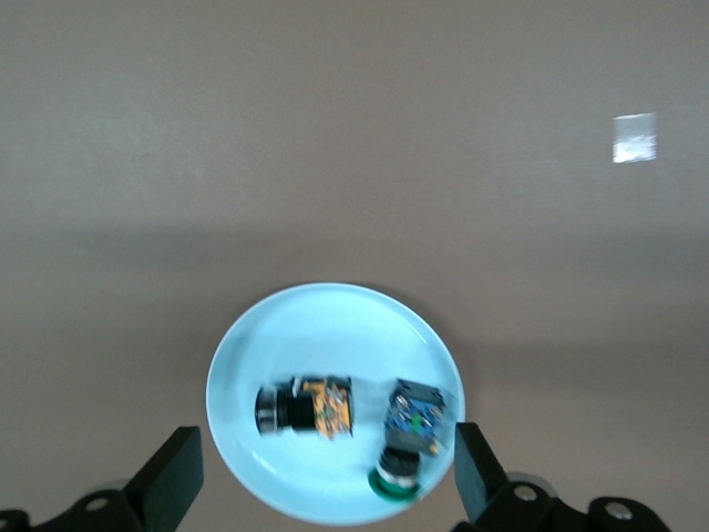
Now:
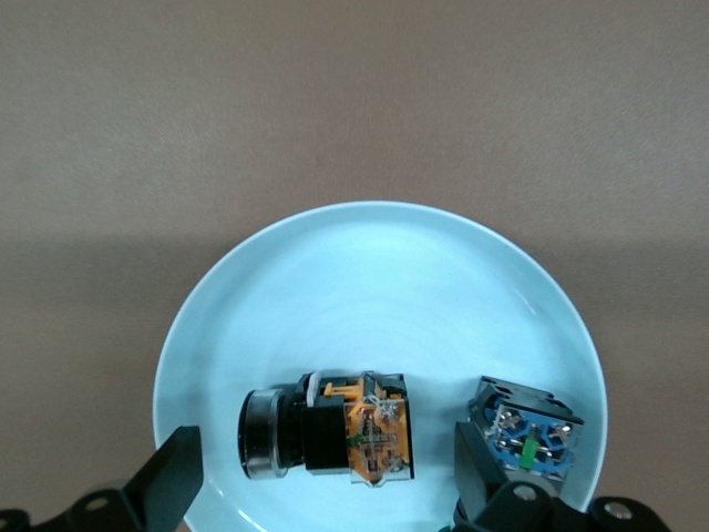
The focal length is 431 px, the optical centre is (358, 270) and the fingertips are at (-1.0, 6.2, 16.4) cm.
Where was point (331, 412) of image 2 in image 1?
[306, 399]
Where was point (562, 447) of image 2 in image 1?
[435, 420]
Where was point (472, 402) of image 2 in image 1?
[390, 393]
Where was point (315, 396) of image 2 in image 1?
[297, 390]
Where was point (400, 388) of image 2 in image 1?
[346, 385]
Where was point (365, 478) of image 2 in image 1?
[325, 436]
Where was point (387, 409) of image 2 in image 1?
[337, 397]
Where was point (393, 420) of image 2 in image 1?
[341, 403]
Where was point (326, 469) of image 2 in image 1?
[303, 431]
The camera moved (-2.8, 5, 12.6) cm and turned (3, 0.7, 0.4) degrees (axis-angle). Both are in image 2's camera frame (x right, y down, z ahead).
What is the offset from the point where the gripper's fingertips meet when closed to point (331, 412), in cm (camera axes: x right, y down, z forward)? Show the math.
In image 1: (306, 399)
Lens distortion: small
Corrected for the turn = (306, 399) rotated by (-3, -0.7, -0.4) degrees = (301, 425)
Disparity in x = 301 - 331 = -30 px
Pixels from centre = 301 - 358 = -57 px
Depth = (focal length × move right - pixels from centre × move ahead) / disparity = (431 × (-2.8) - (-57) × 12.6) / (-30) = (-1206.8 - (-718.2)) / (-30) = -488.6 / (-30) = 16.3 cm
Right of the camera = (x - centre x) × depth / focal length = (331 - 358) × 16.3 / 431 = -1.0 cm
Down from the camera = (y - centre y) × depth / focal length = (412 - 270) × 16.3 / 431 = 5.4 cm
Offset = (right, down, depth) - fingertips = (-1.0, 5.4, 16.3) - (-1.0, 6.2, 16.4) = (0.0, -0.8, -0.1) cm
Between the fingers? yes
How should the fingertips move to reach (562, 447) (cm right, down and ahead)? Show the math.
In image 1: (435, 420)
Lens distortion: small
Corrected for the turn = (435, 420) rotated by (-3, -0.7, -0.4) degrees = (432, 445)
Disparity in x = 432 - 562 = -130 px
Pixels from centre = 432 - 358 = 74 px
Depth = (focal length × move right - pixels from centre × move ahead) / disparity = (431 × (-2.8) - 74 × 12.6) / (-130) = (-1206.8 - 932.4) / (-130) = -2139.2 / (-130) = 16.5 cm
Right of the camera = (x - centre x) × depth / focal length = (562 - 358) × 16.5 / 431 = 7.8 cm
Down from the camera = (y - centre y) × depth / focal length = (447 - 270) × 16.5 / 431 = 6.8 cm
Offset = (right, down, depth) - fingertips = (7.8, 6.8, 16.5) - (-1.0, 6.2, 16.4) = (8.8, 0.6, 0.1) cm
Between the fingers? no
